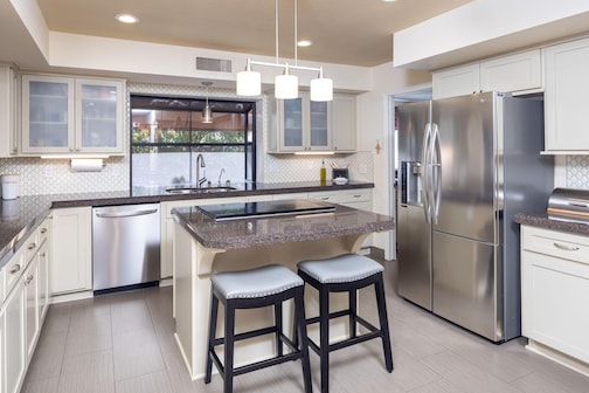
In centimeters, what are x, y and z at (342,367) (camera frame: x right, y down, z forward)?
(30, 107, 247)

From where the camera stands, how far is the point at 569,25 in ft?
8.58

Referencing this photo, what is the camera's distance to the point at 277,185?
484cm

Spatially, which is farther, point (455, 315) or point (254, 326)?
point (455, 315)

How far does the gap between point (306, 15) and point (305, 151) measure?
1984mm

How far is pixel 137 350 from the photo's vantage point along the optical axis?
2.62 m

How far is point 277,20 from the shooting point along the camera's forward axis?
10.6ft

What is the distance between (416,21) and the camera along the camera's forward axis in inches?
135

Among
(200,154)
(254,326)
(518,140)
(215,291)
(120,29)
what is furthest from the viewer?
(200,154)

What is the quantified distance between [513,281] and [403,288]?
942mm

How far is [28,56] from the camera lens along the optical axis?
3029mm

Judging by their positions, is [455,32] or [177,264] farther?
[455,32]

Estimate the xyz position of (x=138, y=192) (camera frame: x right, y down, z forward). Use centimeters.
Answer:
(-164, -4, 406)

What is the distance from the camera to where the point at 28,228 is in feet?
7.29

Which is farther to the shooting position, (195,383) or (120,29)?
(120,29)

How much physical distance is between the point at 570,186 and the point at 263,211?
2291 millimetres

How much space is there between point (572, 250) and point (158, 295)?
3251mm

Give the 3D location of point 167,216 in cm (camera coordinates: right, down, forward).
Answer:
(-126, 20, 383)

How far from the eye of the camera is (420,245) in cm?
341

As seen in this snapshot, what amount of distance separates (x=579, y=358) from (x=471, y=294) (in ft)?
2.29

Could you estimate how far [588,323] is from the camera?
8.01 feet

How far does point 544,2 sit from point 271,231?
87.1 inches

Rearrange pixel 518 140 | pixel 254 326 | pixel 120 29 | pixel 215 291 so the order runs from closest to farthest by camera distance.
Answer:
1. pixel 215 291
2. pixel 254 326
3. pixel 518 140
4. pixel 120 29
